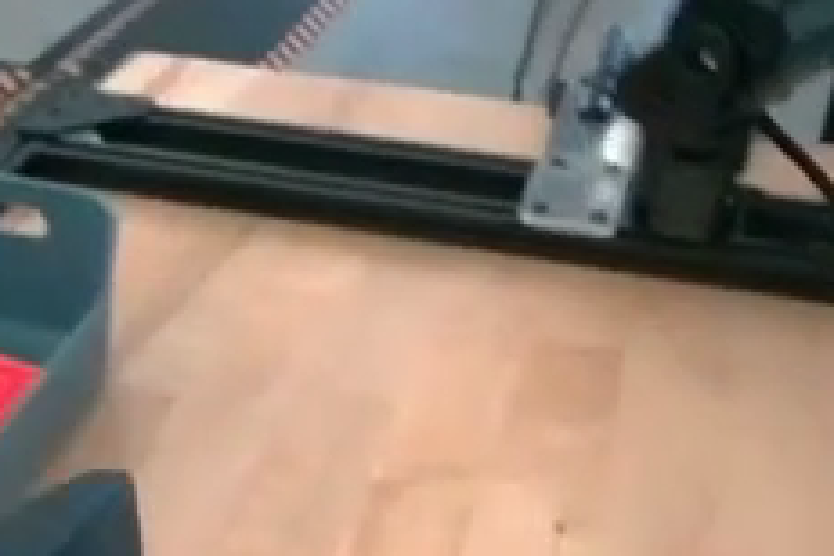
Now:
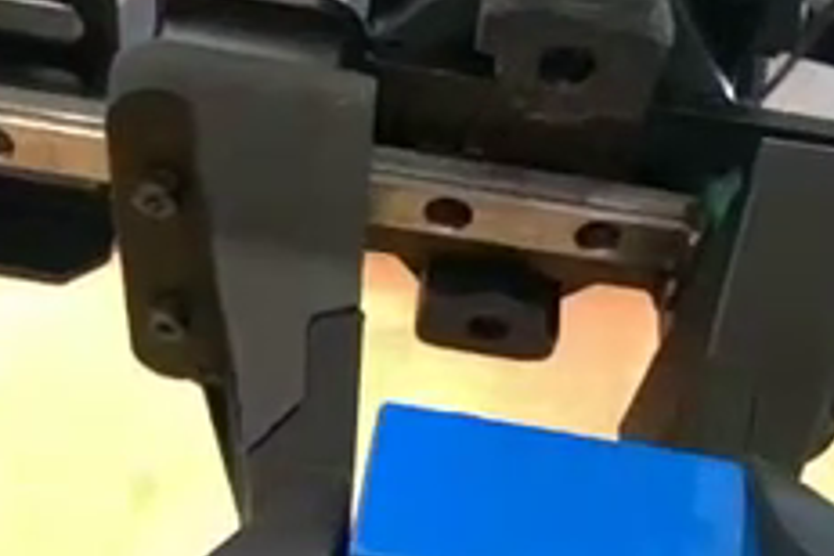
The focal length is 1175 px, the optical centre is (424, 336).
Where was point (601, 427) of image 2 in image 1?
[813, 469]
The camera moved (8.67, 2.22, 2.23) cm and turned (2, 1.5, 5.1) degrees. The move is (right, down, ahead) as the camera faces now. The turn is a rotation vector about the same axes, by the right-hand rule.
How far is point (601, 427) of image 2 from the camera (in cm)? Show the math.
Match in image 1: (813, 469)
Lens distortion: small
Without the rotation = (813, 469) rotated by (-2, -1.5, -5.1) degrees = (793, 476)
Parallax in x = 793 - 601 = 192 px
Pixels from centre = 793 - 424 = 369 px
Depth = (focal length × move right - pixels from centre × move ahead) / parallax = (1175 × 8.67 - 369 × 2.23) / 192 = (10187.25 - 822.87) / 192 = 9364.38 / 192 = 48.8 cm
